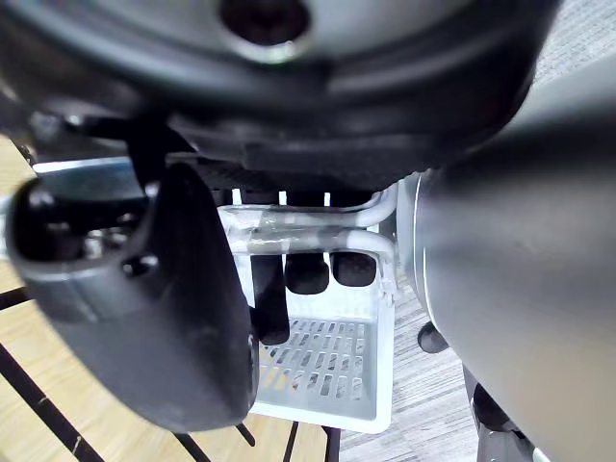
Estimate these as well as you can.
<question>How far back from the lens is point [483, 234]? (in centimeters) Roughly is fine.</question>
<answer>It's roughly 8 centimeters from the lens.</answer>
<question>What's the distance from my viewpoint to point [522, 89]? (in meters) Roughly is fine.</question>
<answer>Approximately 0.05 meters.</answer>
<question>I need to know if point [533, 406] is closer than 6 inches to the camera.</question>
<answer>yes</answer>
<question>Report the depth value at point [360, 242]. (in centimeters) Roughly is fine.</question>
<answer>It's about 10 centimeters away.</answer>
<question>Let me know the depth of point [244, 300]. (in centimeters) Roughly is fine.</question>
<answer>9 centimeters.</answer>
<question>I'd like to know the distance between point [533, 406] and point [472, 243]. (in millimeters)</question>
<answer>42 millimeters</answer>
